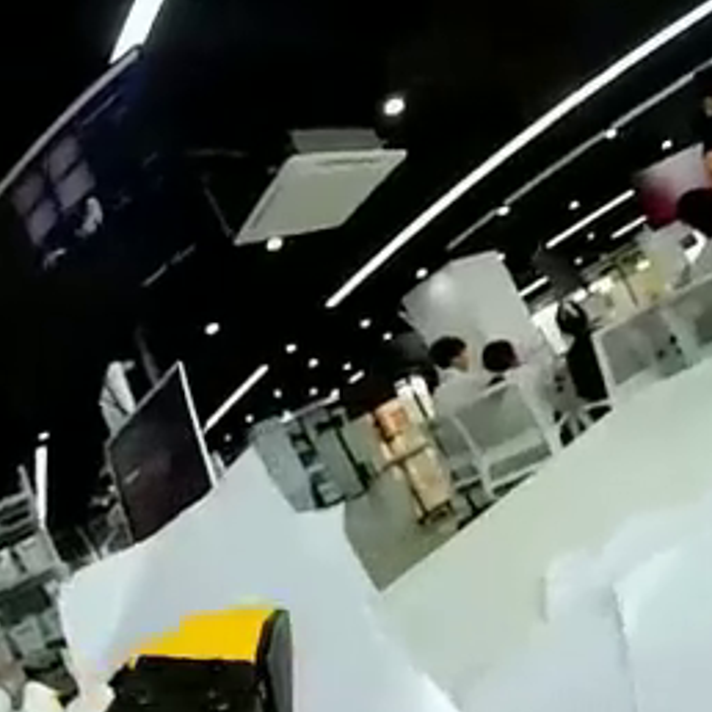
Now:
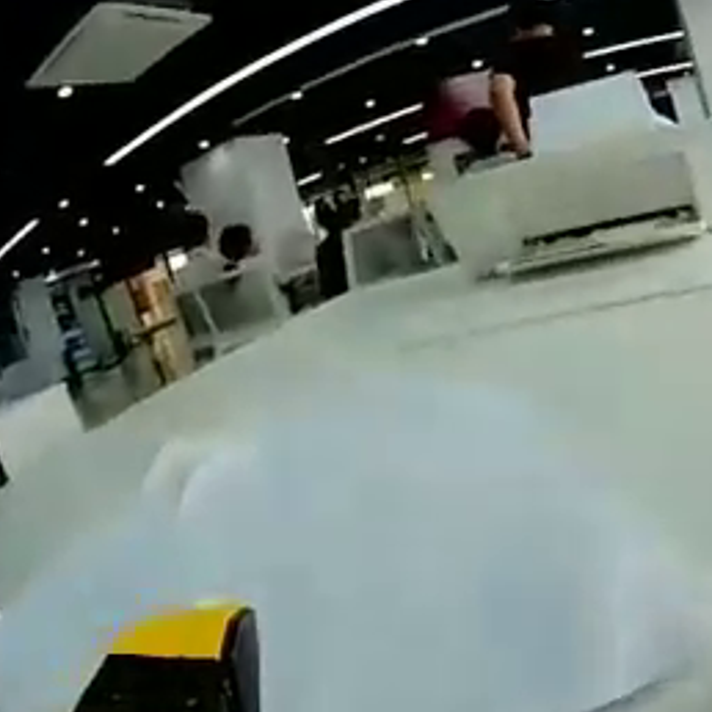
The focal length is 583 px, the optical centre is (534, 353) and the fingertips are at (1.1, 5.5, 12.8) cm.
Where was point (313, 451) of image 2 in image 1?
out of view
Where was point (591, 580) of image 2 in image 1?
out of view
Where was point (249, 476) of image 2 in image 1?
[685, 580]
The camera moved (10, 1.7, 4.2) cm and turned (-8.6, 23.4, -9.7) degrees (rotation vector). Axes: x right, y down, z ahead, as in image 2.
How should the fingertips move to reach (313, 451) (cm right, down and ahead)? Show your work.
In image 1: out of view, so can't triangulate
Depth ≈ 32.5 cm
Right of the camera ≈ -13.1 cm
Down from the camera ≈ 5.8 cm
Offset = (right, down, depth) − fingertips = (-13.1, 5.8, 32.5) − (1.1, 5.5, 12.8) = (-14.2, 0.3, 19.7) cm
Would the fingertips close on that exact spot? no
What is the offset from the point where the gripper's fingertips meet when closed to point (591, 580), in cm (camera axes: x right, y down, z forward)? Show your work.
In image 1: out of view, so can't triangulate
Depth ≈ 16.1 cm
Right of the camera ≈ 1.7 cm
Down from the camera ≈ 6.7 cm
Offset = (right, down, depth) − fingertips = (1.7, 6.7, 16.1) − (1.1, 5.5, 12.8) = (0.6, 1.2, 3.3) cm
Would the fingertips close on that exact spot? no
